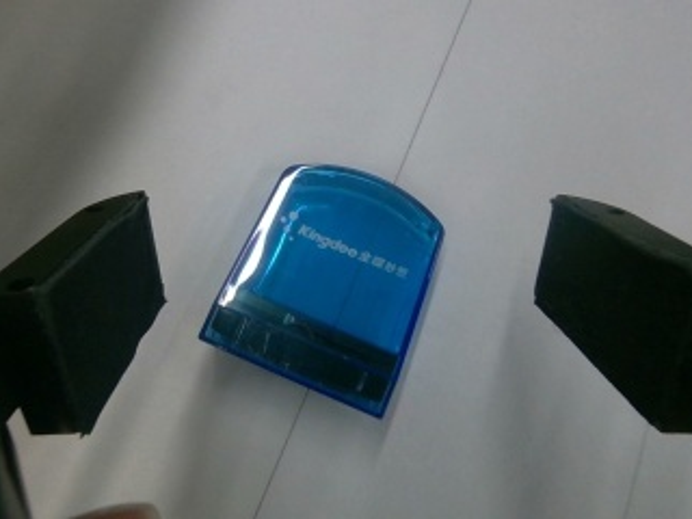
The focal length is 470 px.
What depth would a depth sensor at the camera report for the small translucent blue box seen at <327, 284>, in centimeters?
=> 12.2 centimeters.
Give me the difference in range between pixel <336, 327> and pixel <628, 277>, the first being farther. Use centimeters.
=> 3.9 centimeters.
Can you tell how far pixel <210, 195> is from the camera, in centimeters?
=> 14.6 centimeters.
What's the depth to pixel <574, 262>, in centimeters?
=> 9.3 centimeters.
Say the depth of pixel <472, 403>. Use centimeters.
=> 13.6 centimeters.
